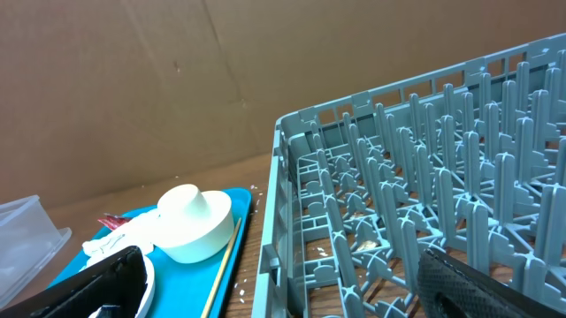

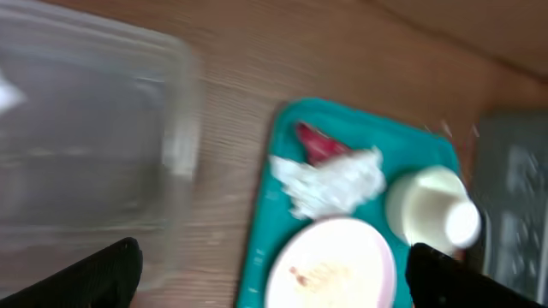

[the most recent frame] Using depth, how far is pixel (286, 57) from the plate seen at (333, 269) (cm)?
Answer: 27.9 cm
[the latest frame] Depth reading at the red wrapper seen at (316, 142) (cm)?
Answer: 32.4 cm
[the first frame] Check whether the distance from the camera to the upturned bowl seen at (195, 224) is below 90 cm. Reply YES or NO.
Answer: YES
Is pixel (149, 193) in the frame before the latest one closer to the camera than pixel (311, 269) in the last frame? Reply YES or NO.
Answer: NO
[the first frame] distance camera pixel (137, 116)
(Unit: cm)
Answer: 63.4 cm
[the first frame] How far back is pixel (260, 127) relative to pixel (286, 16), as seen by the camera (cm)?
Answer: 10.4 cm
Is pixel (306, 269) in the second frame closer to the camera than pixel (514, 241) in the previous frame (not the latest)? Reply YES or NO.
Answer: NO
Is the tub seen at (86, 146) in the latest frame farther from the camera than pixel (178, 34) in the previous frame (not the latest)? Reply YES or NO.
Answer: NO
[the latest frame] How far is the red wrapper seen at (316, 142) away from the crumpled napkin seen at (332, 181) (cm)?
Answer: 5.2 cm
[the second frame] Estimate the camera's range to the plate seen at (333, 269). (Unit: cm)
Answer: 36.4 cm
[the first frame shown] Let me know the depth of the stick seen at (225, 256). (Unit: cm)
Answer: 37.0 cm
